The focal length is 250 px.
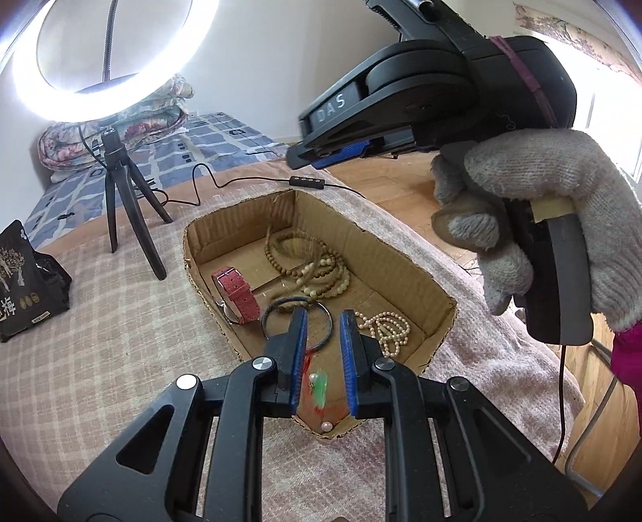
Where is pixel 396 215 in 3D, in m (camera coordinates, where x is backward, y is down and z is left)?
(-1.060, -0.167, -0.334)

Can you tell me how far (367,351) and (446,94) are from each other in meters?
0.09

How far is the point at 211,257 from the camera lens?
29.3 centimetres

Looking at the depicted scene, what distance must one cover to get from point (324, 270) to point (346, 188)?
0.766ft

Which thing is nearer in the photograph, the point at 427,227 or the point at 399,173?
the point at 427,227

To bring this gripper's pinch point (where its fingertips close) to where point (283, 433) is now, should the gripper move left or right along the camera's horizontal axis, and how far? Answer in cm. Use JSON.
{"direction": "left", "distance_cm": 3.1}

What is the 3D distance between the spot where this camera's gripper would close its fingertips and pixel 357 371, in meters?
0.06

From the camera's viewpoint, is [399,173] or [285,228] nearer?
[285,228]

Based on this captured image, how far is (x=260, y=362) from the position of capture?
76 mm

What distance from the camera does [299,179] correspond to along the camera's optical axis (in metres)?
0.47

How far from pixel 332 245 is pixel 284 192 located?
0.10m

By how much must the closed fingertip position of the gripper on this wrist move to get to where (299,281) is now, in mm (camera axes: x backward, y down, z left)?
(-147, -2, 24)

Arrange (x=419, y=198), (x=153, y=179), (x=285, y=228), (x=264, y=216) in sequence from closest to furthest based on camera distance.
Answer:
(x=264, y=216), (x=285, y=228), (x=153, y=179), (x=419, y=198)

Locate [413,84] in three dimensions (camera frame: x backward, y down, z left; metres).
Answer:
(-0.059, -0.051, -0.028)

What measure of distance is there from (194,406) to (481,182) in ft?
0.39

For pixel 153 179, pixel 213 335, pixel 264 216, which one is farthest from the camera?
pixel 153 179

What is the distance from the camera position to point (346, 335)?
0.308 feet

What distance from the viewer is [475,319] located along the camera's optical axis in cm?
25.8

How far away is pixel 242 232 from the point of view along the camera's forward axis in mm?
309

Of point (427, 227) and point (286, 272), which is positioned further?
point (427, 227)

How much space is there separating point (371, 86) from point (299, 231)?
284 mm

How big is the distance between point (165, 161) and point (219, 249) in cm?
54.6

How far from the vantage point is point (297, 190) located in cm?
32.6

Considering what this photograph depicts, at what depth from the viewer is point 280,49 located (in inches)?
47.24

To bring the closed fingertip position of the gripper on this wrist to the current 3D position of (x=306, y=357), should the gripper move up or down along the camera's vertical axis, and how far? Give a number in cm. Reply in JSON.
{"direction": "down", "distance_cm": 6.0}

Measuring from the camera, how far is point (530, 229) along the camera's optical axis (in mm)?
76

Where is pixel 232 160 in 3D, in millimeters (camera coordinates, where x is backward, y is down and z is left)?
(-589, -243, 232)
